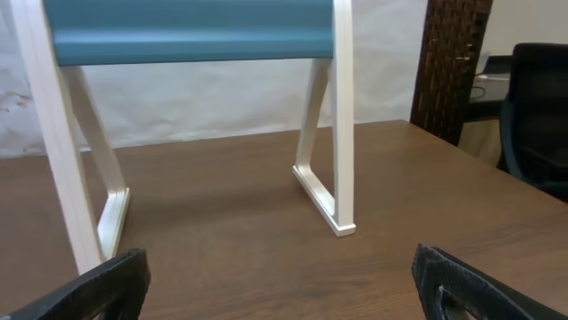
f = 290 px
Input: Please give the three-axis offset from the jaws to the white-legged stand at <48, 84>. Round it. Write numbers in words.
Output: left by twenty centimetres, then up by two centimetres, then forward by seventeen centimetres
